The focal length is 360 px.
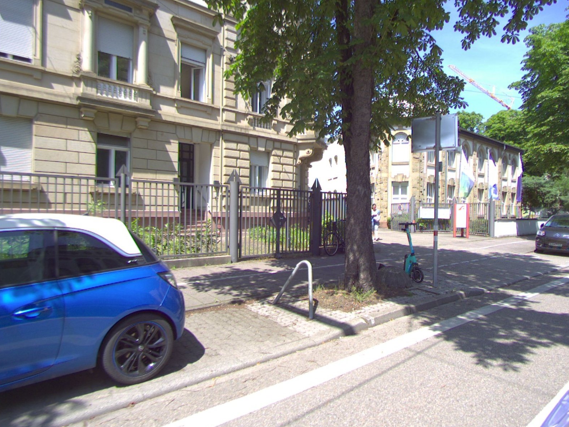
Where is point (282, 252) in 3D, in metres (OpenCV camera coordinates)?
(-0.06, 1.08, 10.42)

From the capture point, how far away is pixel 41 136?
11.7m

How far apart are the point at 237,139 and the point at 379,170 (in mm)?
14016

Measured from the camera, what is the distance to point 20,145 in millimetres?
11588

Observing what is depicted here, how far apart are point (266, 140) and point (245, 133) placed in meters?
1.15

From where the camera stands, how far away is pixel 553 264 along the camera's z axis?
10783mm

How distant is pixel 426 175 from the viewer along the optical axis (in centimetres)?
2582

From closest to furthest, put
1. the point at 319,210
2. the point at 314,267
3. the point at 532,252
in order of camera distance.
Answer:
1. the point at 314,267
2. the point at 319,210
3. the point at 532,252

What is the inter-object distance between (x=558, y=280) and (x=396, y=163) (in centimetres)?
1853

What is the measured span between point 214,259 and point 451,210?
58.3ft

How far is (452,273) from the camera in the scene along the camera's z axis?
28.8 feet

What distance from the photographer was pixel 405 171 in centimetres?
2563

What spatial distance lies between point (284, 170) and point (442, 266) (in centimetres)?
961

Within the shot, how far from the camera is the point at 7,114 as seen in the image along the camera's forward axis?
11.3m

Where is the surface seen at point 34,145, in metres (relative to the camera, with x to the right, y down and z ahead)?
(-7.98, -2.10, 11.64)

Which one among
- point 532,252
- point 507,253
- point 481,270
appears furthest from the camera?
point 532,252

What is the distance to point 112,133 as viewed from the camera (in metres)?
13.2

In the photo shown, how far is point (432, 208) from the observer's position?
849 inches

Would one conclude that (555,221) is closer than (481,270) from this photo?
No

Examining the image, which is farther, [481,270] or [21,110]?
[21,110]

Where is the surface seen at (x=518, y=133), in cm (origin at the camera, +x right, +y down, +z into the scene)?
(2945, -968, 4385)

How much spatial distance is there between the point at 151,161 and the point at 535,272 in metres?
13.1

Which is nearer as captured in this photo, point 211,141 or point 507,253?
point 507,253
